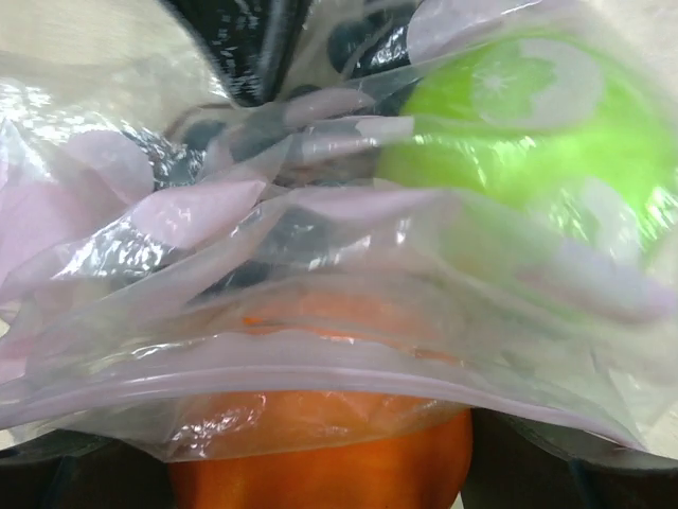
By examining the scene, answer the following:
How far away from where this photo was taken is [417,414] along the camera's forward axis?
0.332 ft

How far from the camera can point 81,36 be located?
6.98 inches

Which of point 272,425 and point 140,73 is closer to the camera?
point 272,425

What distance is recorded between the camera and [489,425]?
9.5 cm

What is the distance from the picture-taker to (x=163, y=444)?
0.094 metres

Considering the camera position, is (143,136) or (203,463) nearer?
(203,463)

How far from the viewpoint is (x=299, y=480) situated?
9.7 cm

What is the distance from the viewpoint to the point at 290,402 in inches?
3.84

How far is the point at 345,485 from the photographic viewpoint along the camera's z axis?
97mm

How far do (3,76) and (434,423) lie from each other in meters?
0.204

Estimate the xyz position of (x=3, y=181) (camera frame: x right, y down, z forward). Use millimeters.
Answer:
(-126, -27, 169)

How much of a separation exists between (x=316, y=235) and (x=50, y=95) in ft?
0.460

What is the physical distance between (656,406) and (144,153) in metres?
0.228

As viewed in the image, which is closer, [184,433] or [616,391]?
[184,433]

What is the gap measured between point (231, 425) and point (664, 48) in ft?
0.653

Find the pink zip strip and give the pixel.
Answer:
(297, 373)

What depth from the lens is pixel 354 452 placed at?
3.86 inches

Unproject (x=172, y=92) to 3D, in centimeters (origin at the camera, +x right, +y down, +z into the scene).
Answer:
(-6.5, -6.3, 17.8)
